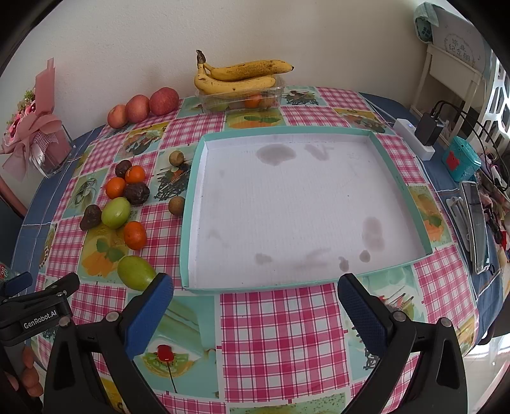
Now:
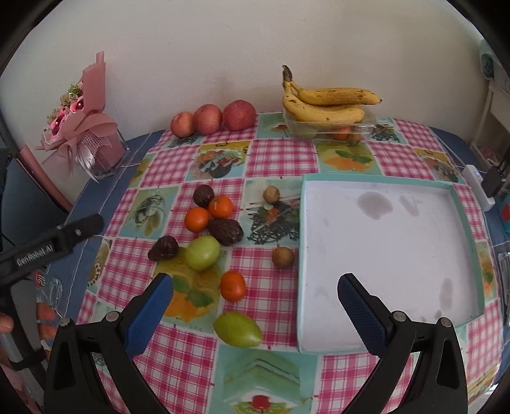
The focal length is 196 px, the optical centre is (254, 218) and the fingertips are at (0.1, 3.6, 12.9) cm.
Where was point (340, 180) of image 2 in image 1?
[238, 136]
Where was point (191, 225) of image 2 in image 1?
[110, 193]
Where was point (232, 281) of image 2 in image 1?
[131, 227]
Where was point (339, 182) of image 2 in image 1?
[238, 139]
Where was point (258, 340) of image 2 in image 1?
[151, 280]
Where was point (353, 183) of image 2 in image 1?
[252, 137]
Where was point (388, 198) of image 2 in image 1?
[291, 147]
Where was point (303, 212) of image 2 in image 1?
[199, 166]
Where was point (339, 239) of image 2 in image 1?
[234, 186]
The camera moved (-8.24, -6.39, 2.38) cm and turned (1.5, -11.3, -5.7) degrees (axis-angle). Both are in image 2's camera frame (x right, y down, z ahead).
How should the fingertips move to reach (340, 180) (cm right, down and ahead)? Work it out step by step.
Same point in image 1: (238, 136)
Lens distortion: too large to triangulate
Depth by eye ≈ 26.6 cm
Right of the camera ≈ 12.8 cm
Down from the camera ≈ -5.7 cm
From the fingertips = (right, down, depth) − fingertips = (12.8, -5.7, 26.6) − (0.1, 3.6, 12.9) = (12.7, -9.3, 13.7) cm
If I closed now, would that point be between the fingertips? no
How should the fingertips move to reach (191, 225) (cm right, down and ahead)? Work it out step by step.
Same point in image 1: (110, 193)
Lens distortion: too large to triangulate
Depth by eye ≈ 26.4 cm
Right of the camera ≈ -8.7 cm
Down from the camera ≈ 1.0 cm
From the fingertips = (right, down, depth) − fingertips = (-8.7, 1.0, 26.4) − (0.1, 3.6, 12.9) = (-8.8, -2.6, 13.5) cm
If I closed now, would that point be between the fingertips? no
